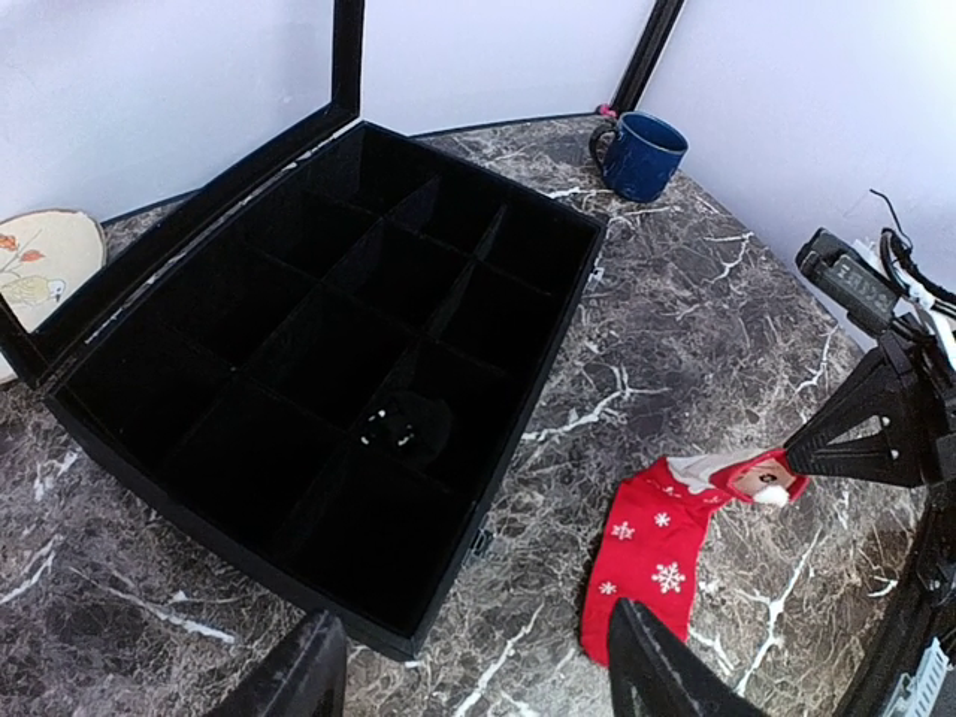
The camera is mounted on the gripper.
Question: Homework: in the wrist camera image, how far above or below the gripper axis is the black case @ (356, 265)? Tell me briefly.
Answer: Just 0.1 inches up.

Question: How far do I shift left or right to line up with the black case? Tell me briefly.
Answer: 3.3 inches left or so.

